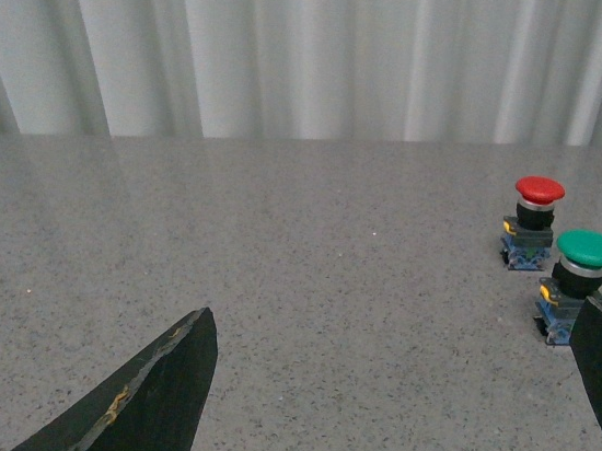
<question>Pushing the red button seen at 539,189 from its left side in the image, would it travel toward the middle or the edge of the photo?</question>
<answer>the edge</answer>
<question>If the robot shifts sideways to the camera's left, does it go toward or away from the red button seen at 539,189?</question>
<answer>away from</answer>
